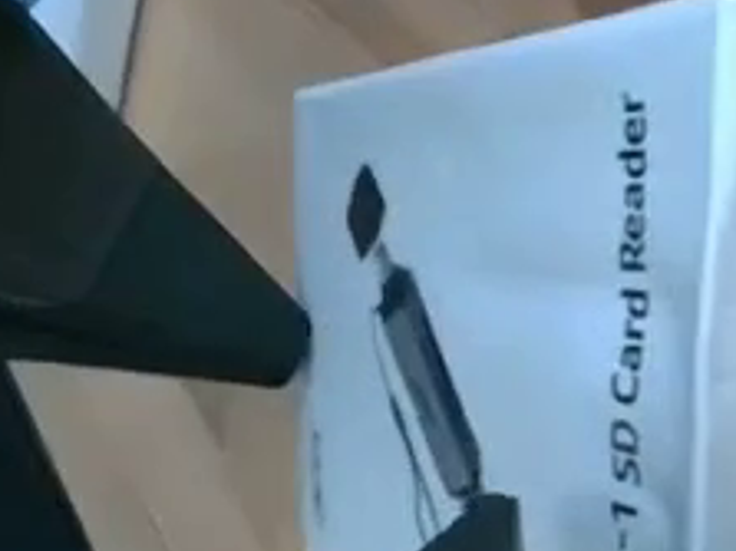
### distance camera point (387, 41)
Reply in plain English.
The range from the camera to point (387, 41) is 19.8 cm.

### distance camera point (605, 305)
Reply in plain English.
The range from the camera to point (605, 305) is 10.9 cm.

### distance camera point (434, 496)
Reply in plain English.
The range from the camera to point (434, 496) is 14.8 cm.

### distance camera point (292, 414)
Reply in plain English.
The range from the camera to point (292, 414) is 24.1 cm.

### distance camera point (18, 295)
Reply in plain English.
The range from the camera to point (18, 295) is 18.2 cm.

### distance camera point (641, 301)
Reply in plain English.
The range from the camera to point (641, 301) is 10.4 cm.

